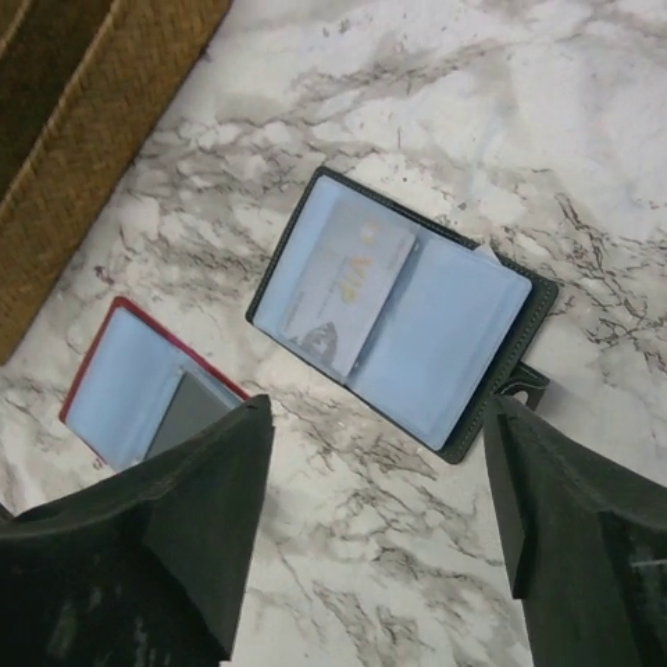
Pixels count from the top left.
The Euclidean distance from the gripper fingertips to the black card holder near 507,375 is 13 centimeters.
